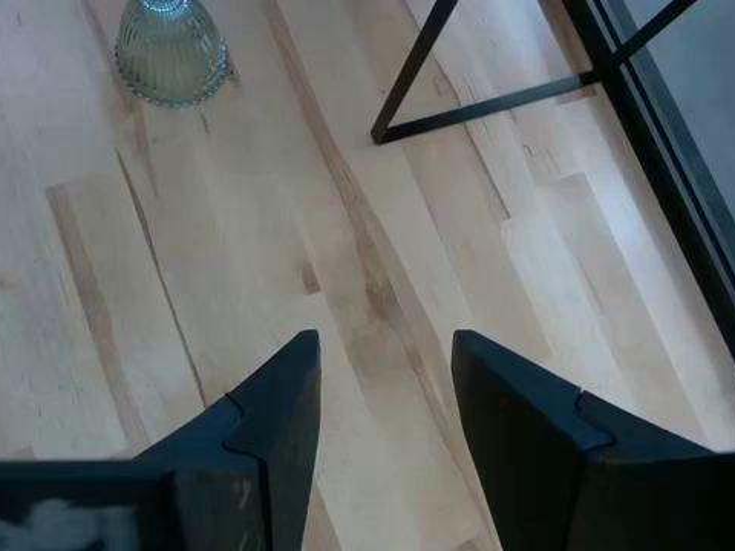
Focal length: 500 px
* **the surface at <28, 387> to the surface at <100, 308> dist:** 5 centimeters.
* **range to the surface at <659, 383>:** 35 centimeters.
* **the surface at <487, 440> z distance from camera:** 9 centimeters.
